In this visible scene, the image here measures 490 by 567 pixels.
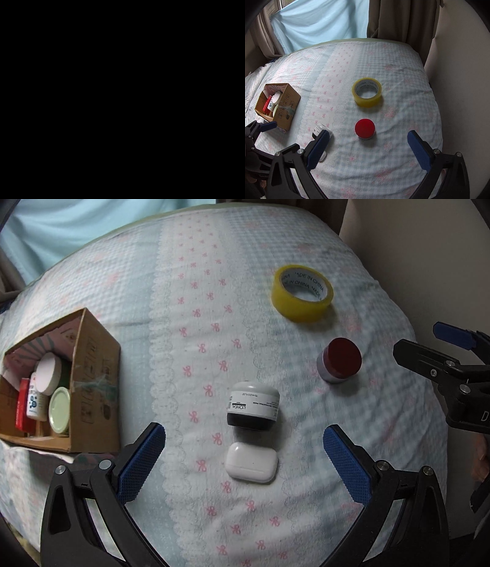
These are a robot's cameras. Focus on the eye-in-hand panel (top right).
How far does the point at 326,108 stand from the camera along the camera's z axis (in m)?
0.307

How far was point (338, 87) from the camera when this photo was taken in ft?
1.129

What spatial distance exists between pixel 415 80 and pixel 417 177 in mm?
359

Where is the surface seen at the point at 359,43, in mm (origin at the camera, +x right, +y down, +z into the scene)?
(-53, -378, 491)

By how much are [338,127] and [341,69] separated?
0.845ft

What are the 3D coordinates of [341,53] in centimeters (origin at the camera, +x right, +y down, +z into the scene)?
(-14.7, -28.6, 45.6)

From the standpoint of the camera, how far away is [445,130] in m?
0.355

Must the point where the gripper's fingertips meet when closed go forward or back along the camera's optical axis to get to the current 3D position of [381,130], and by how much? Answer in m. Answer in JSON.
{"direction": "forward", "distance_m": 0.131}

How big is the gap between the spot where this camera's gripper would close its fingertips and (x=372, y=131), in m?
0.103

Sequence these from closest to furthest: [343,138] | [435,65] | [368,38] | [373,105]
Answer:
1. [343,138]
2. [373,105]
3. [435,65]
4. [368,38]

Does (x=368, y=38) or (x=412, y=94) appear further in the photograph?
(x=368, y=38)

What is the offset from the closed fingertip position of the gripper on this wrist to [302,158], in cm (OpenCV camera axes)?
(-6.0, 1.2, -7.0)

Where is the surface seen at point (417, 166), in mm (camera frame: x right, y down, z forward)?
(141, 177, 197)

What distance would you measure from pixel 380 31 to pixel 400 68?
1.238 feet

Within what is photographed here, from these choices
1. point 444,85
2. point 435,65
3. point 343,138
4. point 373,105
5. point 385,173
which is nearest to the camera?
point 385,173

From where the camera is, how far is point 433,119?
0.261 m

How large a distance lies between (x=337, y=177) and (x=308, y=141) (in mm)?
150

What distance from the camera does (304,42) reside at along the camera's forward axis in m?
0.728

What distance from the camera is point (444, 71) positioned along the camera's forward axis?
0.378 m

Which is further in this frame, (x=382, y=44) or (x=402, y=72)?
(x=382, y=44)

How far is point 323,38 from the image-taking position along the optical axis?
718mm

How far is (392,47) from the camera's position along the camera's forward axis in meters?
0.460

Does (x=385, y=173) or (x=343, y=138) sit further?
(x=343, y=138)

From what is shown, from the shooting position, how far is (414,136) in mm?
96

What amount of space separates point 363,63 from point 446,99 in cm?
47.9

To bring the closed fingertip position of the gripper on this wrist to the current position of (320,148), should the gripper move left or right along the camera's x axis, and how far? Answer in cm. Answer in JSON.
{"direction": "left", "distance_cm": 5.2}

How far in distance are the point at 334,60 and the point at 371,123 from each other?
0.394 meters
